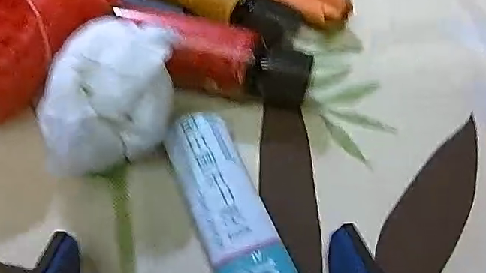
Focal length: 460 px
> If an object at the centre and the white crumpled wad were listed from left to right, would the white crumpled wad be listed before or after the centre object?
Before.
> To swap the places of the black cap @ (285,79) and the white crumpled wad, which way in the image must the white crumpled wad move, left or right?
Right.
